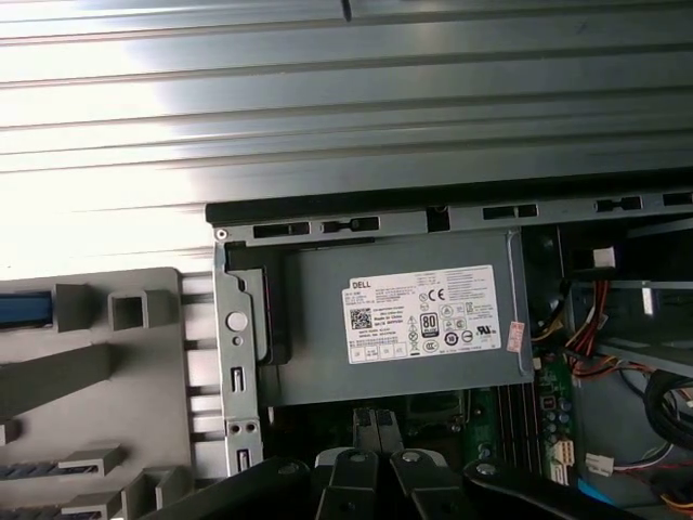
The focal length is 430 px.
The z-distance from the camera to the spot at (86,473) is 33 cm.
The spot at (86,473) lies at a distance from the spot at (565,359) of about 39 cm.
The range from the camera to the spot at (574,224) is 22 cm.
The spot at (565,359) is at a depth of 33 cm.
The spot at (657,69) sits 39 cm from the camera.
From the viewpoint of this photo, the spot at (78,26) is 38 cm away.
Looking through the camera, the spot at (93,437) is about 36 cm away.
